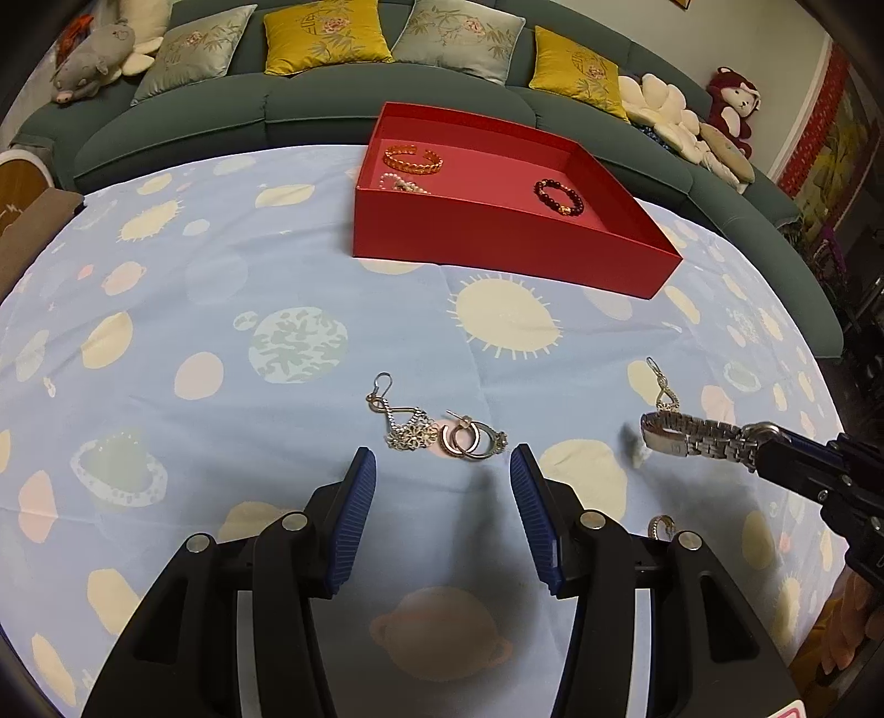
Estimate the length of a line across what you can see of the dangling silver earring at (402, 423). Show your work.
Actual size ≈ 3.5 cm
Endpoints: (372, 391), (424, 447)
Apparent size = √((424 − 372)² + (447 − 391)²) = 76 px
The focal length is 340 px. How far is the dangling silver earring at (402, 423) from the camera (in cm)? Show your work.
Distance from the camera = focal length × actual size / apparent size = 340 × 3.5 / 76 = 15.7 cm
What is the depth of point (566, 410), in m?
0.169
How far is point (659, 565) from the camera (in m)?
0.062
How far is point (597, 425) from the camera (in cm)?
16.8
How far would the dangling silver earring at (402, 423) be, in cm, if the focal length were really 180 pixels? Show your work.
Distance from the camera = focal length × actual size / apparent size = 180 × 3.5 / 76 = 8.3 cm
